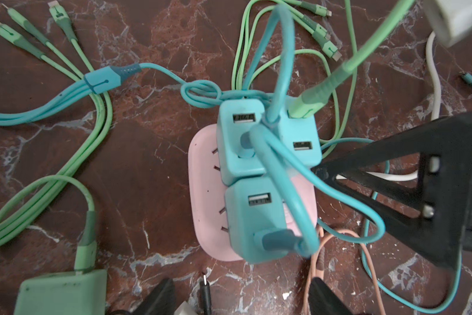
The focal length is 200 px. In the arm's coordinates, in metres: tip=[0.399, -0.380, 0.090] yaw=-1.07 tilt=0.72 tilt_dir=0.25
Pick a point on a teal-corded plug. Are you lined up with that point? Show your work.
Teal-corded plug: pixel (262, 240)
Spot straight below the gripper: (221, 262)
Error right in the picture ≈ 0.009 m
Error up in the picture ≈ 0.022 m
Picture right, in the arm's axes = (cos(yaw), sin(yaw)) = (cos(-1.07), sin(-1.07)) = (0.480, -0.877)
Picture up, in the arm's axes = (-sin(yaw), cos(yaw)) = (0.877, 0.480)
Move = error right × picture right + error up × picture up = 0.009 × (0.480, -0.877) + 0.022 × (0.877, 0.480) = (0.024, 0.003) m
Target = tip + move = (0.399, -0.380) + (0.024, 0.003) = (0.423, -0.377) m
Distance to move = √(0.024² + 0.003²) = 0.024 m
Lined up (within 0.02 m)? 0.024 ≥ 0.02, so no
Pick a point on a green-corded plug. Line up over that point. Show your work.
Green-corded plug: pixel (23, 42)
Spot straight below the gripper: (221, 262)
Error right in the picture ≈ -0.160 m
Error up in the picture ≈ 0.162 m
Picture right, in the arm's axes = (cos(yaw), sin(yaw)) = (cos(-1.07), sin(-1.07)) = (0.480, -0.877)
Picture up, in the arm's axes = (-sin(yaw), cos(yaw)) = (0.877, 0.480)
Move = error right × picture right + error up × picture up = -0.160 × (0.480, -0.877) + 0.162 × (0.877, 0.480) = (0.065, 0.218) m
Target = tip + move = (0.399, -0.380) + (0.065, 0.218) = (0.464, -0.162) m
Distance to move = √(0.065² + 0.218²) = 0.227 m
Lined up before the move (within 0.02 m)? 0.227 ≥ 0.02, so no
